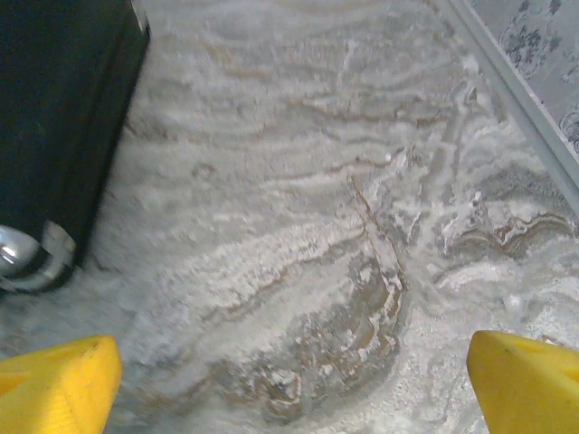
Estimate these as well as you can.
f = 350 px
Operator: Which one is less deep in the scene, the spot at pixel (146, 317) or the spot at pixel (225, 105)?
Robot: The spot at pixel (146, 317)
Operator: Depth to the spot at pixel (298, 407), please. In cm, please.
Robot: Approx. 17.3 cm
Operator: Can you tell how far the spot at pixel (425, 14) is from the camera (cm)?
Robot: Approx. 31.7 cm
